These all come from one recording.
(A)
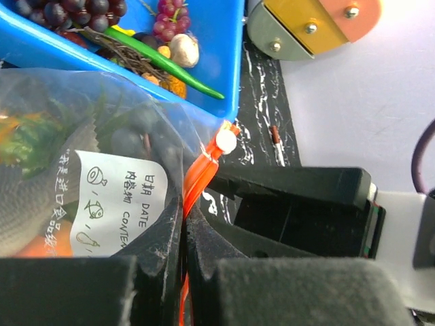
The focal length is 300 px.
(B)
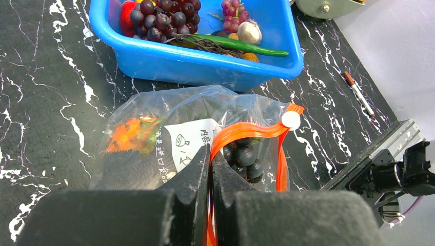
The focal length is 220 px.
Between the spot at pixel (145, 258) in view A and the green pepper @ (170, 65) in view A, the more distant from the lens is the green pepper @ (170, 65) in view A.
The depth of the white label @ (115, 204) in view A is 5.9 in.
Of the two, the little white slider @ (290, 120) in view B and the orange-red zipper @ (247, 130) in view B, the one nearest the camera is the orange-red zipper.
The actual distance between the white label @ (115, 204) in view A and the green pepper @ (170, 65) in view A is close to 10.0 in.
